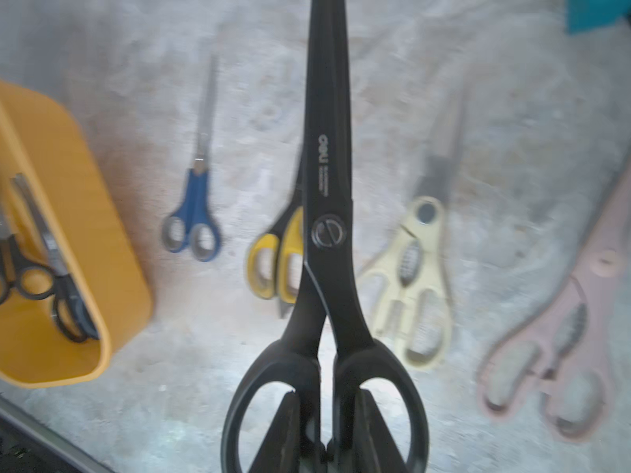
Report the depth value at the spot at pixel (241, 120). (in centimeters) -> 25.0 cm.
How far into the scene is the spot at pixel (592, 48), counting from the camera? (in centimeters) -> 16.4 cm.
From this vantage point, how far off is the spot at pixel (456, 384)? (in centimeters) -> 19.8 cm.
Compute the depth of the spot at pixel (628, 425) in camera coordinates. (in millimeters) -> 163 mm.
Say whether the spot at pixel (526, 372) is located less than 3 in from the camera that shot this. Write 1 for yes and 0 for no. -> 0
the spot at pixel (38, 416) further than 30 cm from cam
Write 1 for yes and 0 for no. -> 1
